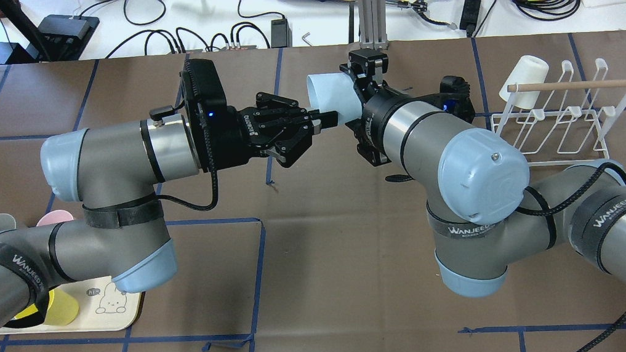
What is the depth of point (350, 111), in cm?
59.0
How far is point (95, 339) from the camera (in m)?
0.806
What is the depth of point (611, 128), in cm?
93.0
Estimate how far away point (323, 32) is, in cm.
121.8
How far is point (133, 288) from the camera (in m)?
0.510
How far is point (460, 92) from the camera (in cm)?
50.3
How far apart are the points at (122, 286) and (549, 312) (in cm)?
68.4
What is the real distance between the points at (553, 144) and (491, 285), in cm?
57.1
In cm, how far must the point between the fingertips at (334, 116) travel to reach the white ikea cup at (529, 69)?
44.8
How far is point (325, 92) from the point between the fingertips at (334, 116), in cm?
3.4
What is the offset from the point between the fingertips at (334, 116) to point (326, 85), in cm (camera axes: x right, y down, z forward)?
-0.9, -3.8, -1.4
